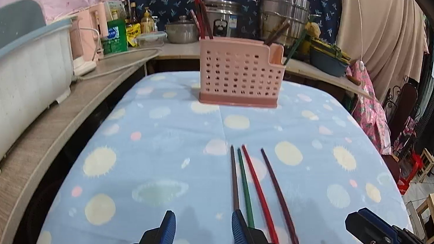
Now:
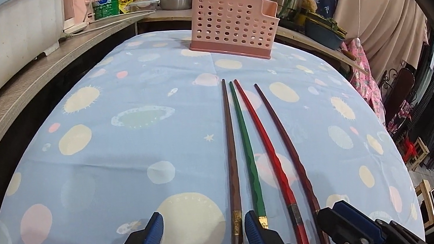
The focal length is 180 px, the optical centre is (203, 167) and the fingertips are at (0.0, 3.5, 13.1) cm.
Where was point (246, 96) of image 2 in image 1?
[252, 166]
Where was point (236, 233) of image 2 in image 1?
out of view
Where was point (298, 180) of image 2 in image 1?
out of view
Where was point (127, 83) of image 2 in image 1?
[142, 148]
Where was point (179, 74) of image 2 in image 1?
[190, 140]
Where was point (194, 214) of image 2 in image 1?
out of view
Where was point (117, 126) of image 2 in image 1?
[138, 201]
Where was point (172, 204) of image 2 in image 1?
out of view
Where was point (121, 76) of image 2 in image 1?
[135, 138]
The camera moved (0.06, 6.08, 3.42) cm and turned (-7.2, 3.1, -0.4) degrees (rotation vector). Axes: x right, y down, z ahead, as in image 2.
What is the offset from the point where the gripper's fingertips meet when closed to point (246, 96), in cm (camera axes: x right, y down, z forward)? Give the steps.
In image 1: (252, 166)
Lens distortion: too large to triangulate
Estimated depth ≈ 22.2 cm
Right of the camera ≈ 5.8 cm
Down from the camera ≈ -9.4 cm
Offset = (right, down, depth) - fingertips = (5.8, -9.4, 22.2) - (0.0, 3.5, 13.1) = (5.8, -12.9, 9.1) cm
If I closed now, would that point be between the fingertips? no
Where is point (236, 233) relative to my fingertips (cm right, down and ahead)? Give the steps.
In image 1: out of view, so can't triangulate
Estimated depth ≈ 12.3 cm
Right of the camera ≈ 2.4 cm
Down from the camera ≈ 4.8 cm
Offset = (right, down, depth) - fingertips = (2.4, 4.8, 12.3) - (0.0, 3.5, 13.1) = (2.4, 1.3, -0.8) cm
If I closed now, would that point be between the fingertips? maybe
